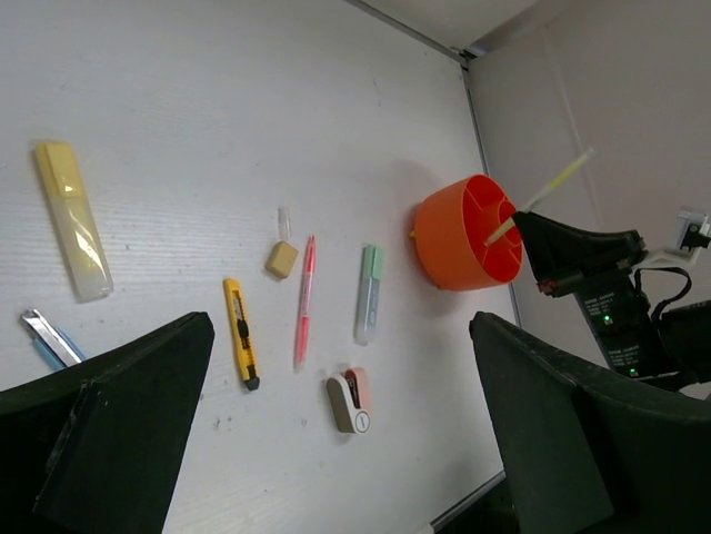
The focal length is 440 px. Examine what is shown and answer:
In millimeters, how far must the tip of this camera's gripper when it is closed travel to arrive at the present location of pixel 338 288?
341

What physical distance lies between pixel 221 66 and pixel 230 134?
0.075 metres

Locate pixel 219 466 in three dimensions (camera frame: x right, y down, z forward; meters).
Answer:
(-0.116, 0.161, 0.360)

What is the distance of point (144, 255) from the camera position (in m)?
0.353

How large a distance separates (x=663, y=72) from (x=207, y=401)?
0.787 m

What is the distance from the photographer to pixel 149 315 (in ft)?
1.138

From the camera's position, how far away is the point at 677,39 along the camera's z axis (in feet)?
2.130

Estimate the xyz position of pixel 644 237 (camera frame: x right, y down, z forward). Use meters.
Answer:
(0.457, -0.057, 0.688)

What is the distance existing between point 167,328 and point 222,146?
1.122 ft

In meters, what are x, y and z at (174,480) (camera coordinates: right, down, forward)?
(-0.052, 0.058, 0.121)

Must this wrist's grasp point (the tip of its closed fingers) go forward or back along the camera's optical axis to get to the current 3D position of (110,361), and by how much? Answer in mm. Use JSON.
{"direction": "back", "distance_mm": 51}

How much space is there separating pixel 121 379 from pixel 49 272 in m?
0.272

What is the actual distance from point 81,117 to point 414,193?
0.416m

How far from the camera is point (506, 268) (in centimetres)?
59.2

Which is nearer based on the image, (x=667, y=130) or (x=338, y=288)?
(x=338, y=288)

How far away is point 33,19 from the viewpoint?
33.4 centimetres

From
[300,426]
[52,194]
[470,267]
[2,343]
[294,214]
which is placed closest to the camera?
[2,343]

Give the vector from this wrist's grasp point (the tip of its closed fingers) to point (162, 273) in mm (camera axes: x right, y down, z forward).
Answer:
(-157, -16, 211)

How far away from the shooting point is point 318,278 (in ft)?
1.552

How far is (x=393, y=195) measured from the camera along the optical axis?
0.595 m

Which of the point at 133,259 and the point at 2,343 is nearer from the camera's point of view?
the point at 2,343

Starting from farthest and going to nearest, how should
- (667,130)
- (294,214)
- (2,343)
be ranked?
1. (667,130)
2. (294,214)
3. (2,343)

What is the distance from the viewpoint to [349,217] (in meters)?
0.525

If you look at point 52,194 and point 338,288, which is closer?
point 52,194

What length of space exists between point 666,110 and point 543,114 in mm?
191

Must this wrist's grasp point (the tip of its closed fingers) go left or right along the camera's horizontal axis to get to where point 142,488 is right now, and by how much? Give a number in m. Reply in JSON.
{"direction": "left", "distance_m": 0.046}

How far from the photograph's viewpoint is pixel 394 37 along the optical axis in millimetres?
678
